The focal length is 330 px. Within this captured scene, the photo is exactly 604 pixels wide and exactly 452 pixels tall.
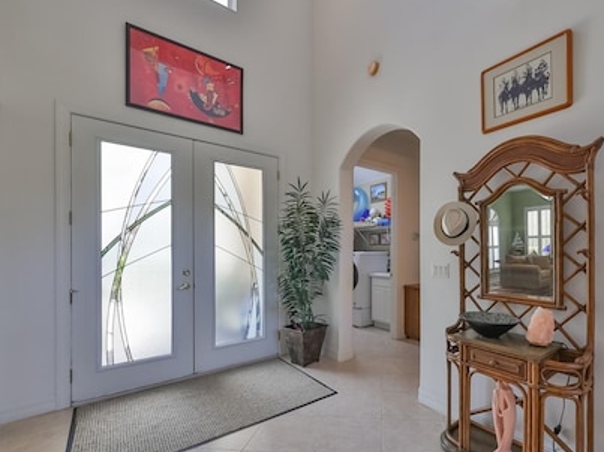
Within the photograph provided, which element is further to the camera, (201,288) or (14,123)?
(201,288)

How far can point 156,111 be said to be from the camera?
335 centimetres

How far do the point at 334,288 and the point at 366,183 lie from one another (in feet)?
10.7

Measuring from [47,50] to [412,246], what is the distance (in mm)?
4188

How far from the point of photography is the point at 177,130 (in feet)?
11.2

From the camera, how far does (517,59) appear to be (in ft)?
6.36

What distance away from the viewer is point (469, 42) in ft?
7.50

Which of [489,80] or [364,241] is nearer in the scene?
[489,80]

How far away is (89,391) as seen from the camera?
2.89 metres

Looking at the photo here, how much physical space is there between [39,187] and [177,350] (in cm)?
167

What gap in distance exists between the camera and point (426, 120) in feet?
8.48

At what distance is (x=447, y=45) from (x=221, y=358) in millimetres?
3449

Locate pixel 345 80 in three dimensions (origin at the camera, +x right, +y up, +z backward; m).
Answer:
(0.52, 1.52, -3.59)

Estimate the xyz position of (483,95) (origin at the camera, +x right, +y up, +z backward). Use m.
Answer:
(1.26, 0.89, -2.14)

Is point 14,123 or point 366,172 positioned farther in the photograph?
point 366,172

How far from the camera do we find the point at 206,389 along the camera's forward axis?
9.76 ft

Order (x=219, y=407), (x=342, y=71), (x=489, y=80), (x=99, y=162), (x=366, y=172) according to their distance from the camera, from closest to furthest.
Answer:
1. (x=489, y=80)
2. (x=219, y=407)
3. (x=99, y=162)
4. (x=342, y=71)
5. (x=366, y=172)

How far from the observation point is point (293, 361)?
3.51 m

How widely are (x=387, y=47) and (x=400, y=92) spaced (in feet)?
1.60

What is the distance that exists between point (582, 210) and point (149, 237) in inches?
129

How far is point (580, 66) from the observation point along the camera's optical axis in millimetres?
1624

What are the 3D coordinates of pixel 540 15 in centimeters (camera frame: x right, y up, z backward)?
(145, 126, -185)

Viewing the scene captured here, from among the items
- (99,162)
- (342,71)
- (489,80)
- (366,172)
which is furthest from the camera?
(366,172)
